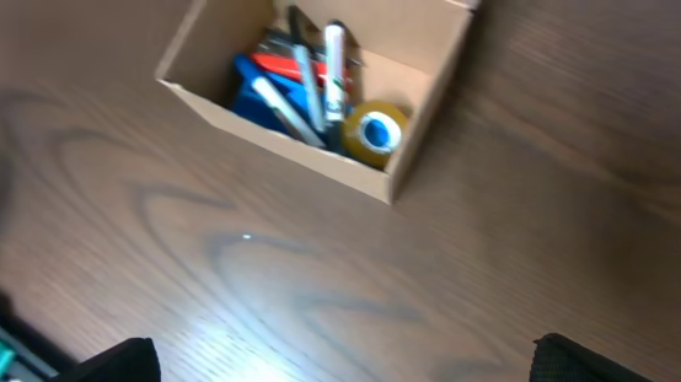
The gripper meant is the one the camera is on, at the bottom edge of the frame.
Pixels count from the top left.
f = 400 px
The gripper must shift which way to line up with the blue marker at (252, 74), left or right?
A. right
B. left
B
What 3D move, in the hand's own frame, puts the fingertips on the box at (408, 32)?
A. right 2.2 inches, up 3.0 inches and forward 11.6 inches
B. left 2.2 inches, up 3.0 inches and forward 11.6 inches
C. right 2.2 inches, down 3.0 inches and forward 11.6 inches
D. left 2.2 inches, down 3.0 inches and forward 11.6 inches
A
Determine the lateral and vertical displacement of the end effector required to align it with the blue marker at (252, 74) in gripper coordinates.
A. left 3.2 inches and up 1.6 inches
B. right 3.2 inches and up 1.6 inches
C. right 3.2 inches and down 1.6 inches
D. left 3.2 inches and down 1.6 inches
A
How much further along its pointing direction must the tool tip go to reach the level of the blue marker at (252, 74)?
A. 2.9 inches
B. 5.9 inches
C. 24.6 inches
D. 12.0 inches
D
